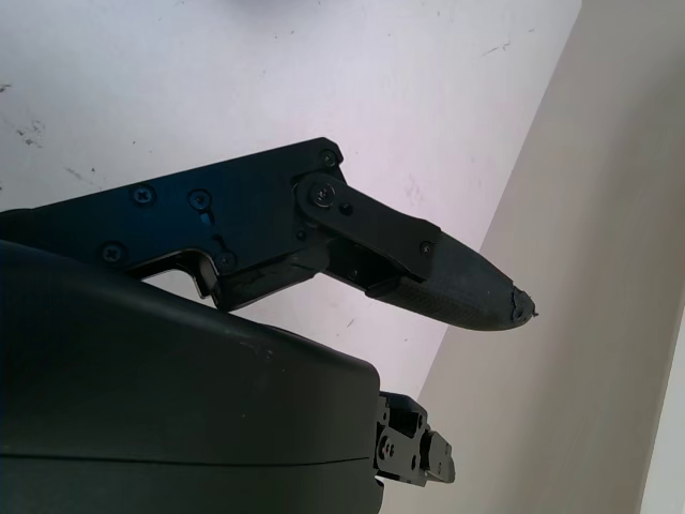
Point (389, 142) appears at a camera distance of 36.7 centimetres.
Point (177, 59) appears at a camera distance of 21.7 centimetres.
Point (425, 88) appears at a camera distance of 39.4 centimetres.
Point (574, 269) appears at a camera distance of 53.0 centimetres.
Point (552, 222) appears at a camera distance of 55.8 centimetres.
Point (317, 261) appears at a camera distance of 8.7 centimetres.
